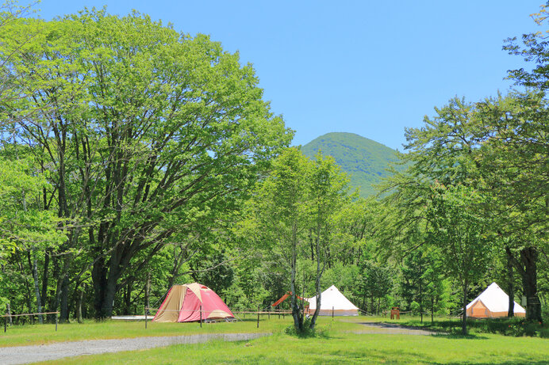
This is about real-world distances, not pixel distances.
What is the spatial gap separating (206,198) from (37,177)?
9.42m

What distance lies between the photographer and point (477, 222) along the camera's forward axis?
76.6ft

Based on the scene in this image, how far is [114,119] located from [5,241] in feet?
29.6

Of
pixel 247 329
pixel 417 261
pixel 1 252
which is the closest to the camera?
pixel 1 252

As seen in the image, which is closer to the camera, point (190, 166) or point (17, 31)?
point (17, 31)

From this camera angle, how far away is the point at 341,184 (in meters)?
20.2

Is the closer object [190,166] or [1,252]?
[1,252]

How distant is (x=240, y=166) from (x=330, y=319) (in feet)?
52.6

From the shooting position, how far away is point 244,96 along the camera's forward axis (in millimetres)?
26562

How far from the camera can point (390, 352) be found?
1373 cm

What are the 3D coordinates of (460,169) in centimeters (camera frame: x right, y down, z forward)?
(1204, -82, 2864)

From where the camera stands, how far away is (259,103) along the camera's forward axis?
90.0 ft

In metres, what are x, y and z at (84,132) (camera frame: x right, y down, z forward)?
(-10.07, -2.65, 23.44)

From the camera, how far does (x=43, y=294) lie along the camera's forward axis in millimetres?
31172

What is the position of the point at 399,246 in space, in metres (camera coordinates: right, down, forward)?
(9.21, 4.74, 32.62)

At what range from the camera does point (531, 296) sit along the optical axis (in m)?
27.8

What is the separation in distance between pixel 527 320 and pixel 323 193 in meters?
16.7

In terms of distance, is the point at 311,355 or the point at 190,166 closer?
the point at 311,355

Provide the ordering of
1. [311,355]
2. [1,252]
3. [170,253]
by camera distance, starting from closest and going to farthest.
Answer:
[311,355] → [1,252] → [170,253]

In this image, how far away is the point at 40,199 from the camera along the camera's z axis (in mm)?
33156

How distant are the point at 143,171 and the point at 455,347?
62.5 ft

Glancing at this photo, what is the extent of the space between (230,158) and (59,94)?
30.1 ft

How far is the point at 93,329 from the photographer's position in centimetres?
1888
